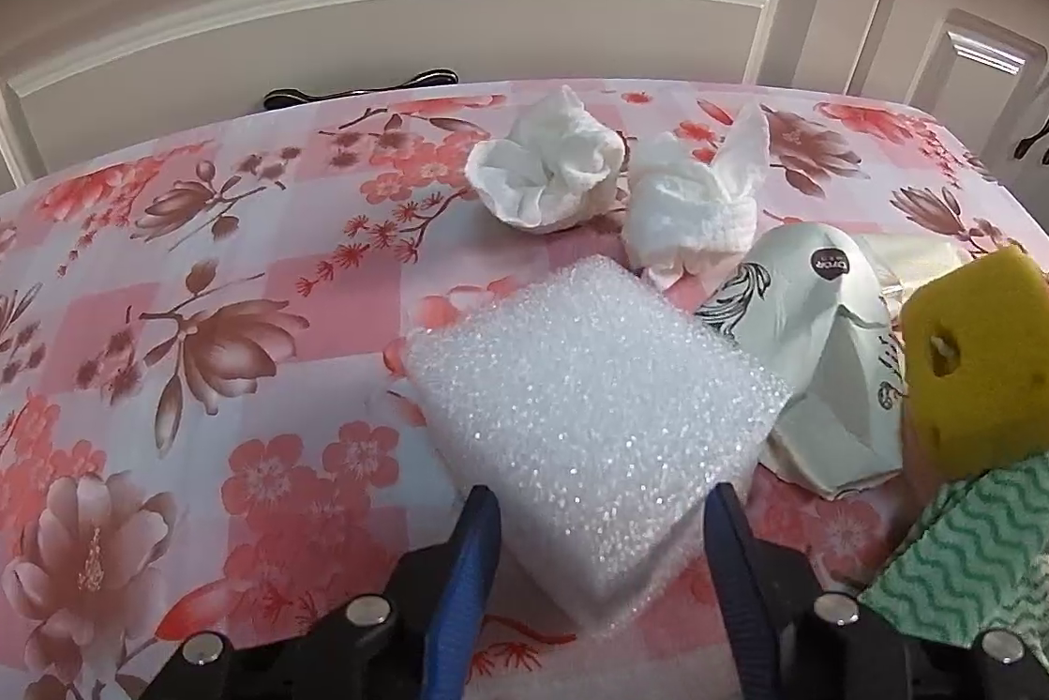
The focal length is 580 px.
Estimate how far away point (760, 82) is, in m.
0.386
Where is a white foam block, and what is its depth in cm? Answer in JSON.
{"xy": [587, 400], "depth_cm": 12.5}
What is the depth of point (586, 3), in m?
0.315
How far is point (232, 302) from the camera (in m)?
0.194
